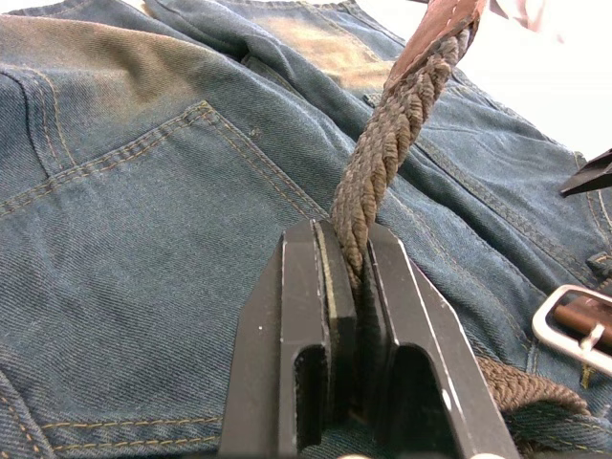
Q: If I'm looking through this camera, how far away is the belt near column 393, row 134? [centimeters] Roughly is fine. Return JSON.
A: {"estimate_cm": 7}
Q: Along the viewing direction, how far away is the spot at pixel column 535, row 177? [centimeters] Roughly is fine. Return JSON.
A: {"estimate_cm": 28}
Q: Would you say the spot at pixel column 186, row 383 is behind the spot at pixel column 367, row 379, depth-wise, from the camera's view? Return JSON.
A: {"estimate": true}
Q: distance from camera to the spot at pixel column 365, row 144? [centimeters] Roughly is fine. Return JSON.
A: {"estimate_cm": 8}
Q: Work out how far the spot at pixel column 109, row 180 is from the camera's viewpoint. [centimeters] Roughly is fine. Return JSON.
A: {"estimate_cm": 18}
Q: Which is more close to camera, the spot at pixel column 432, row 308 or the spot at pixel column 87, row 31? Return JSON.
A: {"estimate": "spot at pixel column 432, row 308"}
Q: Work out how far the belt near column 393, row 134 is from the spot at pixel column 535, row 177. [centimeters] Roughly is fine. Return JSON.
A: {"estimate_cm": 26}
